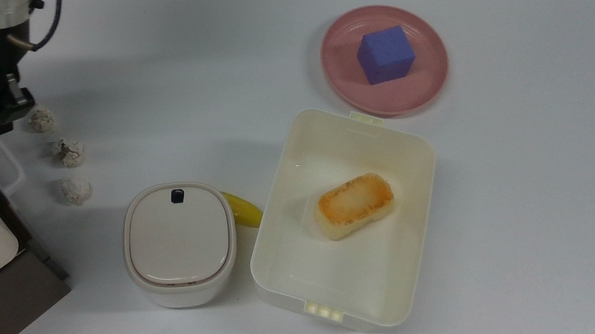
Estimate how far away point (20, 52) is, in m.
0.637
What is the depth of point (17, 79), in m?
0.656
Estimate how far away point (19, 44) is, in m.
0.630
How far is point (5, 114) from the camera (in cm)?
67.4
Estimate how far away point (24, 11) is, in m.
0.596
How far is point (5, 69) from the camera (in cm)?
63.9
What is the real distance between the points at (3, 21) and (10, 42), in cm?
3.7
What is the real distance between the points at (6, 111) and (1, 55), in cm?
7.4
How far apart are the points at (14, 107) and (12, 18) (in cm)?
10.7
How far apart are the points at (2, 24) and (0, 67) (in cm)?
6.2
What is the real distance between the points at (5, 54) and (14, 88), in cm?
4.4
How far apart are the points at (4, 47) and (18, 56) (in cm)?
2.5
